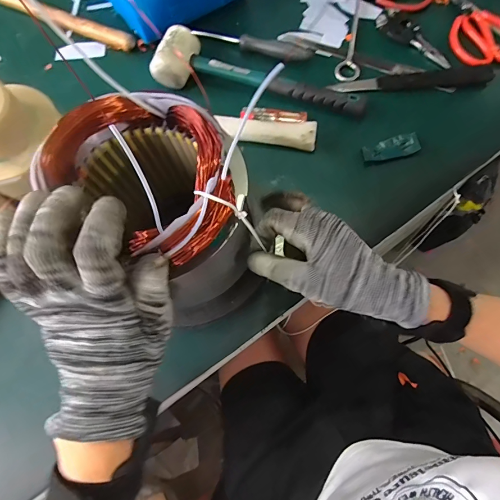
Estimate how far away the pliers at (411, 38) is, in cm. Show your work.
Edge pixels: (379, 14), (450, 67)
Physical size across the line of sight ≈ 12.7 cm
Apparent size = √((450 − 379)² + (67 − 14)²) = 89 px
Focal length ≈ 340 px
Depth = focal length × physical size ÷ apparent size = 340 × 12.7 ÷ 89 = 48.5 cm
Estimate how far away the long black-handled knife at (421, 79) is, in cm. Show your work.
Edge pixels: (332, 89), (494, 71)
Physical size across the line of sight ≈ 22.5 cm
Apparent size = √((494 − 332)² + (89 − 71)²) = 163 px
Depth = focal length × physical size ÷ apparent size = 340 × 22.5 ÷ 163 = 46.9 cm
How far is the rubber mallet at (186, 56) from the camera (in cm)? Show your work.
Edge pixels: (149, 67), (365, 100)
Physical size across the line of sight ≈ 29.2 cm
Apparent size = √((365 − 149)² + (100 − 67)²) = 219 px
Depth = focal length × physical size ÷ apparent size = 340 × 29.2 ÷ 219 = 45.3 cm
